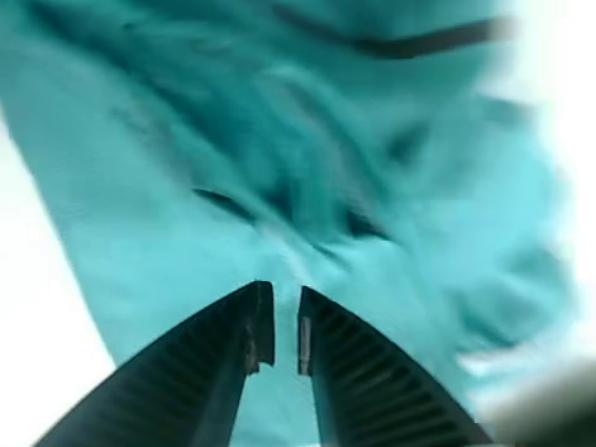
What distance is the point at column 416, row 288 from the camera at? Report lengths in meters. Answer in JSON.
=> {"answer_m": 0.158}
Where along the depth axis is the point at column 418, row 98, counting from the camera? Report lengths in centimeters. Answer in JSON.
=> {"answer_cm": 13.9}
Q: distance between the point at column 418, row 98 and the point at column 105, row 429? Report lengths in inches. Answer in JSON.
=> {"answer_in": 3.9}
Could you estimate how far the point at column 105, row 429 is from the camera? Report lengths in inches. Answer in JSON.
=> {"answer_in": 3.4}
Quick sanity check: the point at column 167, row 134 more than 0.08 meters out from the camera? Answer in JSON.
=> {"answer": true}
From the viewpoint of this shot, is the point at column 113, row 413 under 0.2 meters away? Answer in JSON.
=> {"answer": true}
